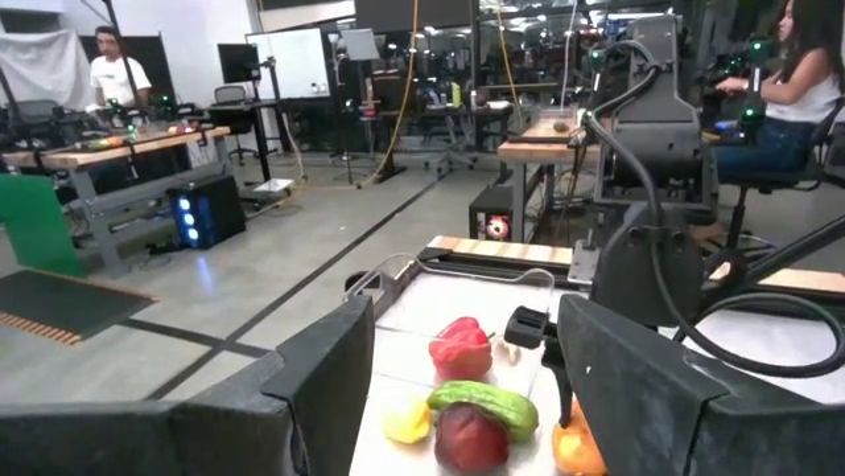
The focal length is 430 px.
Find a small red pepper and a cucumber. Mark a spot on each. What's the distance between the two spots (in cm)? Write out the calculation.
Small red pepper: at (458, 349), depth: about 53.8 cm
Cucumber: at (506, 403), depth: about 46.3 cm
Offset across the image: about 6.1 cm
Depth offset = 53.8 - 46.3 = 7.5 cm
Straight-line distance = sqrt(offset across the image^2 + depth offset^2) = sqrt(6.1^2 + 7.5^2) = 9.7 cm
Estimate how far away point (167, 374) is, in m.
1.990
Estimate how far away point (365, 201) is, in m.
4.359
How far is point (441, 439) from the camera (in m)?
0.421
